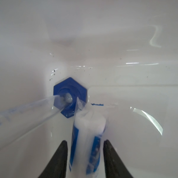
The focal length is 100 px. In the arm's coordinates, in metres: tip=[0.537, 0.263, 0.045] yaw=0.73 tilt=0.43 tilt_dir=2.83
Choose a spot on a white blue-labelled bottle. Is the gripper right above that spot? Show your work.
White blue-labelled bottle: pixel (87, 123)
Spot straight below the gripper: (83, 146)
Offset right in the image ≈ 0.005 m
Offset up in the image ≈ 0.024 m
Image right, in the arm's axes = (cos(yaw), sin(yaw)) = (cos(0.73), sin(0.73)) = (0.745, 0.667)
Image up, in the arm's axes = (-sin(yaw), cos(yaw)) = (-0.667, 0.745)
Move = offset right · image right + offset up · image up = 0.005 · (0.745, 0.667) + 0.024 · (-0.667, 0.745) = (-0.012, 0.021) m
Goal = tip + move = (0.537, 0.263) + (-0.012, 0.021) = (0.525, 0.284) m
Distance to move = √((-0.012)² + 0.021²) = 0.024 m
Lined up (within 0.02 m)? 0.024 ≥ 0.02, so no
